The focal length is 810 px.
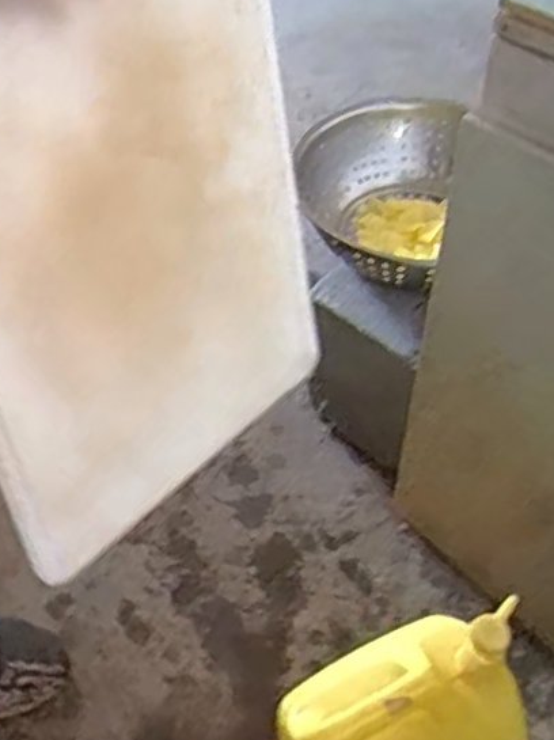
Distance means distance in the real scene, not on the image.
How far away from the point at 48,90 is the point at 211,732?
709 millimetres

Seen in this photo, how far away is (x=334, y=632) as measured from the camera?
971 millimetres

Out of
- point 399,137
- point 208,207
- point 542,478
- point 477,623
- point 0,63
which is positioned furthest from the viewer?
point 399,137

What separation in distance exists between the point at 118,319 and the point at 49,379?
0.212 ft

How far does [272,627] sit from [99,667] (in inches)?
7.79

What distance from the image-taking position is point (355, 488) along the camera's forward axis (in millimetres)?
1081

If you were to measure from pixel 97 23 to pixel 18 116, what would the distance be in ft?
0.267

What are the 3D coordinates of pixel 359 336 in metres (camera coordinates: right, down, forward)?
(0.096, -0.042, 0.965)

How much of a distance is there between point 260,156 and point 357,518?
57.0 cm

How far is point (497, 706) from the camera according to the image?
2.379ft

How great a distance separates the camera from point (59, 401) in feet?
1.751

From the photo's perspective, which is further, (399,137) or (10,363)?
(399,137)

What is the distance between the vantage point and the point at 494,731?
2.380 feet

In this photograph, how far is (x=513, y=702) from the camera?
2.400 ft

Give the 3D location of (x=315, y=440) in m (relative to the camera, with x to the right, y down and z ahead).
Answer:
(0.051, 0.091, 1.120)

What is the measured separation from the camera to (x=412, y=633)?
2.456ft

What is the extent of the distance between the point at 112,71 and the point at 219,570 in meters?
0.675

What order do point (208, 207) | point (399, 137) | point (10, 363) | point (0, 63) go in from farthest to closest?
point (399, 137)
point (208, 207)
point (10, 363)
point (0, 63)

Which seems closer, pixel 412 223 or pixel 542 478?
pixel 542 478

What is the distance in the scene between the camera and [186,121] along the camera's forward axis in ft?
1.821

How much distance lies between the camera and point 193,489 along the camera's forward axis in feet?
3.495

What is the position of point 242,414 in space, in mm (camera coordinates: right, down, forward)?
(-30, 36, 697)

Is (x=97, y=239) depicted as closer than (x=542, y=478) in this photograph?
Yes
